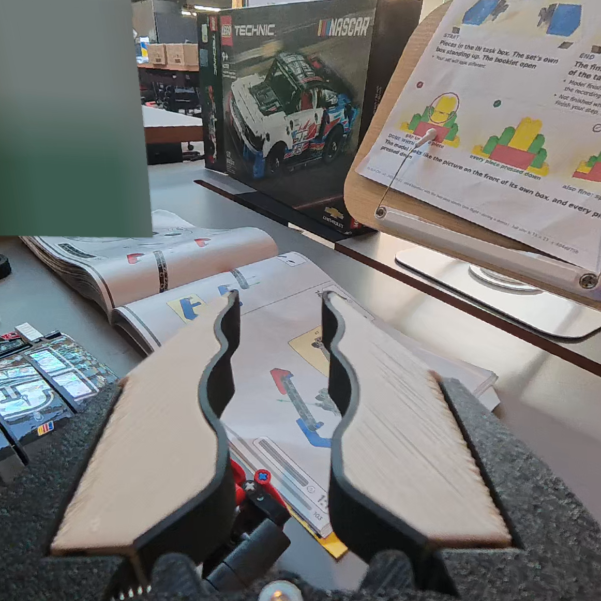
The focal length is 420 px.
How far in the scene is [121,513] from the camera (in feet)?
0.204

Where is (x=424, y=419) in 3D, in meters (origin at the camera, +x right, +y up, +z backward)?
(0.025, -0.025, -0.084)

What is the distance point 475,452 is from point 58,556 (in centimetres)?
7.1

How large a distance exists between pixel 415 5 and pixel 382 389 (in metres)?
0.547

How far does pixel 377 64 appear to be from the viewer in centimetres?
50.5

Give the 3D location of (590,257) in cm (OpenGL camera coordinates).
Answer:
(21.9, 2.9, -32.9)

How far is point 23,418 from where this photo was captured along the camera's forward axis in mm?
165

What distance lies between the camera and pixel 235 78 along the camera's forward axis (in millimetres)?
744

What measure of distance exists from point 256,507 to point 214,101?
0.811 meters

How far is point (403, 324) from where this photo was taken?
0.393 metres

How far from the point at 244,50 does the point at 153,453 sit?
759 millimetres

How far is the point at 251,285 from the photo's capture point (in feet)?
1.235

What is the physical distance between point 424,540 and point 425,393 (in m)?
0.036

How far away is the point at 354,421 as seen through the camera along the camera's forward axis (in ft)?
0.271

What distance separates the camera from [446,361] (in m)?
0.336

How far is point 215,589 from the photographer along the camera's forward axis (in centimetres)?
13.3

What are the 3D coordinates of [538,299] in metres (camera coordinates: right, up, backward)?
(0.248, -0.003, -0.449)
